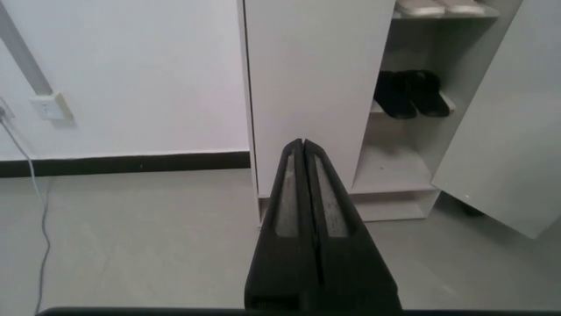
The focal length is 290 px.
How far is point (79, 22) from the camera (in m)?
0.713
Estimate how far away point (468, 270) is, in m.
0.788
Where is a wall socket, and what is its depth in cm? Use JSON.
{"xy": [52, 107], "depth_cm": 82.8}
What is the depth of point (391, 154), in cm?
89.3
